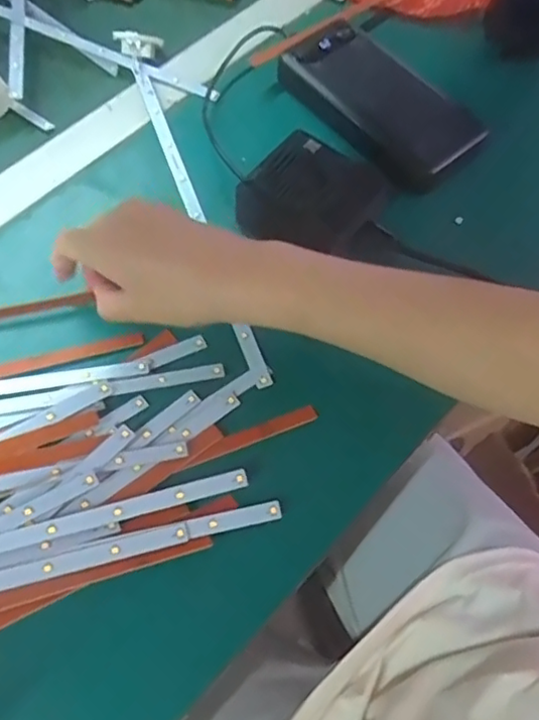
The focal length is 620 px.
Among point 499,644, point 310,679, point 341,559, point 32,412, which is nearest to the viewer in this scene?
point 32,412

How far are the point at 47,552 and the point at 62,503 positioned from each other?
0.025 meters

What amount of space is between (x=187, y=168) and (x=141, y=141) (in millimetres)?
40

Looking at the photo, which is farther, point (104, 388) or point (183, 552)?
point (104, 388)

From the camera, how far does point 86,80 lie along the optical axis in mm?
502

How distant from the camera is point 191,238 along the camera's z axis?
0.316 m

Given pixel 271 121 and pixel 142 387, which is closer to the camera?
pixel 142 387

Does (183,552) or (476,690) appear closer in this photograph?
(183,552)

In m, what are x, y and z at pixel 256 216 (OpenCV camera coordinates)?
(-0.009, -0.094, 0.411)

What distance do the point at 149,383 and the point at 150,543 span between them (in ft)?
0.313

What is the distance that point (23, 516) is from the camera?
318 mm

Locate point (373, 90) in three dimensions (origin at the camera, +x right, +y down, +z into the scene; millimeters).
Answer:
(75, -194, 452)

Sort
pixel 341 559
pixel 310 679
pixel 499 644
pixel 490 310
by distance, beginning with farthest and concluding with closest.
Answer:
pixel 341 559 → pixel 310 679 → pixel 499 644 → pixel 490 310

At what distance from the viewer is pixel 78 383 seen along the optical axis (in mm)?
367

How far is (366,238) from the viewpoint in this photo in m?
0.410

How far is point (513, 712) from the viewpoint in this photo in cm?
34.2

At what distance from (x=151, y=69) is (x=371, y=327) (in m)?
0.299

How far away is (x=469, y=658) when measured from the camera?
397 millimetres

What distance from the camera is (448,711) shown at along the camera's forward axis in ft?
1.202

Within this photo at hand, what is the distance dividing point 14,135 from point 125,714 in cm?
40.2

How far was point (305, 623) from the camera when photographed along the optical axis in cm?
64.5

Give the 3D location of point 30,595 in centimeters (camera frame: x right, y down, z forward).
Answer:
(-11.7, 11.6, 30.3)

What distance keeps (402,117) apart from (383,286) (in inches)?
7.52
